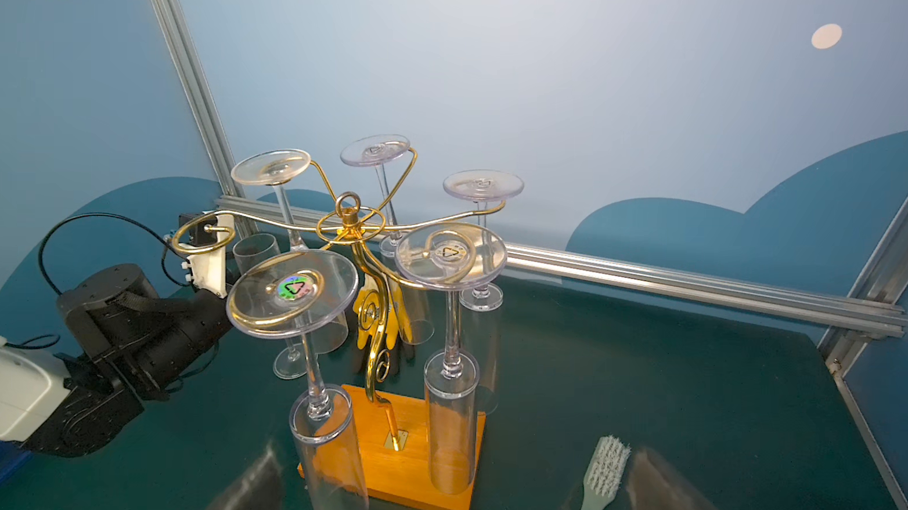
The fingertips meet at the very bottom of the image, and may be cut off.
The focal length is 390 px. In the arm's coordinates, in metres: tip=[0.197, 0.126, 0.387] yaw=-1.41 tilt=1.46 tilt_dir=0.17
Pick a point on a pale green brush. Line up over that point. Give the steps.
Pale green brush: at (593, 509)
Going straight down, the gripper lands: below the picture
Error right in the picture: about 0.144 m
Error up in the picture: about 0.163 m
Picture right, in the arm's axes = (cos(yaw), sin(yaw)) = (cos(-1.41), sin(-1.41)) = (0.160, -0.987)
Picture up, in the arm's axes = (-sin(yaw), cos(yaw)) = (0.987, 0.160)
Move = error right * picture right + error up * picture up = 0.144 * (0.160, -0.987) + 0.163 * (0.987, 0.160) = (0.184, -0.116) m
Target = tip + move = (0.197, 0.126) + (0.184, -0.116) = (0.381, 0.010) m
Length of the move = sqrt(0.184^2 + (-0.116)^2) = 0.218 m
Lined up to begin with (within 0.02 m)? 0.218 >= 0.02, so no
